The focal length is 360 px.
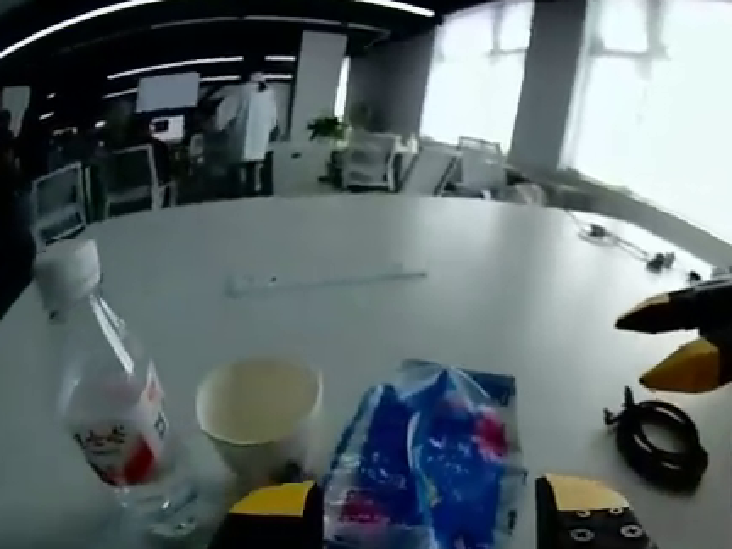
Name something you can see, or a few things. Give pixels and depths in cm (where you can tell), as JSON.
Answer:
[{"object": "coiled black cable", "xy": [661, 439]}, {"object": "paper cup", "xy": [260, 410], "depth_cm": 20.5}, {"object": "thin white strip", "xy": [326, 278], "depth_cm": 50.7}, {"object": "clear water bottle", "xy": [110, 397]}, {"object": "white table", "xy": [521, 270], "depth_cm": 60.8}]

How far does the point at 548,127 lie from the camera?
245.1cm

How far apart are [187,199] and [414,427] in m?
2.974

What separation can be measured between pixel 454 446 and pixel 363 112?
596.1 centimetres

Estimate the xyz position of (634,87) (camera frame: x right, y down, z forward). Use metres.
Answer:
(1.781, -1.439, 1.743)

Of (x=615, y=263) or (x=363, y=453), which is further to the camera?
(x=615, y=263)

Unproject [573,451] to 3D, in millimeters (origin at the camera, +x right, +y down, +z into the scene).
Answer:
(170, 143, 232)

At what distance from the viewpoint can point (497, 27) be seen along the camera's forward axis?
2.909m

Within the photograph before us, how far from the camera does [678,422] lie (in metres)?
0.237

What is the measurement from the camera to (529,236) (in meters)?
0.852

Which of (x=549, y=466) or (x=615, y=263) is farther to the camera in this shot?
(x=615, y=263)

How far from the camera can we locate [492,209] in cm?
109.7

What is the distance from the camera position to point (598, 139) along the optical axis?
2113 mm

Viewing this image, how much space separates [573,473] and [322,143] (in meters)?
3.480

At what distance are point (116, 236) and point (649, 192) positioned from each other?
2.694 m

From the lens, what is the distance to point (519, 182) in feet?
7.724

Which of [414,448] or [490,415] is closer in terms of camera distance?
[414,448]

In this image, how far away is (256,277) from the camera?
501 millimetres
